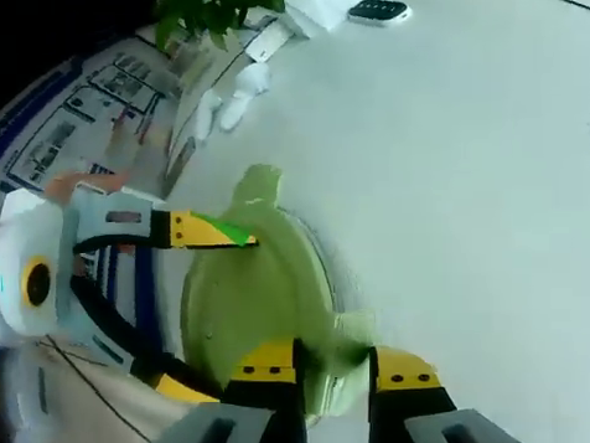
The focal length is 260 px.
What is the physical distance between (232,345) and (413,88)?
263mm

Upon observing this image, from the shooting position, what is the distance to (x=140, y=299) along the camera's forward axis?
1.491 metres

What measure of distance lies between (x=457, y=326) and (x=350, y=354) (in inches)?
3.13

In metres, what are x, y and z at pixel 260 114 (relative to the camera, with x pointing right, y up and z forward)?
(-0.058, 0.164, 0.385)

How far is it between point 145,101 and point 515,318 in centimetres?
426.1

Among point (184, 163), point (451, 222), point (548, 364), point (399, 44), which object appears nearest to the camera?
point (548, 364)

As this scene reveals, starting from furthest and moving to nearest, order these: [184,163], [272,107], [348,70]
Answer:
[184,163] > [272,107] > [348,70]

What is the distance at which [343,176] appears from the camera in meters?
0.231

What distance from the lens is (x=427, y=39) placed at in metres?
0.215

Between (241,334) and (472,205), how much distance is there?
175 millimetres

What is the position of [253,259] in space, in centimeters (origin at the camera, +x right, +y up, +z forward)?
(-2.6, -2.4, 16.2)

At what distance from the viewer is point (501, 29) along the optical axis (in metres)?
0.152

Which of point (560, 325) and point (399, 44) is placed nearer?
point (560, 325)

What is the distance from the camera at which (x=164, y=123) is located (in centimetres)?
308.2

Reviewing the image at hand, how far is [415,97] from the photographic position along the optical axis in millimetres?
203

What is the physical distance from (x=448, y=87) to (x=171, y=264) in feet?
1.658

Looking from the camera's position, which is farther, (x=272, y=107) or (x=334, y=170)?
(x=272, y=107)

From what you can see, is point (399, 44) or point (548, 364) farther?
point (399, 44)

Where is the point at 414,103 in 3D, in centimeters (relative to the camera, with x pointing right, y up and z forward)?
(10.3, 10.8, 20.1)

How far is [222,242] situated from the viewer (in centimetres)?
14.5

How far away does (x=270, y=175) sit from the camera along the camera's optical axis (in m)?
0.164

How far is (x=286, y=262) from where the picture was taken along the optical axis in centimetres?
13.5

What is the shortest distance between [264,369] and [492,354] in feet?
0.428
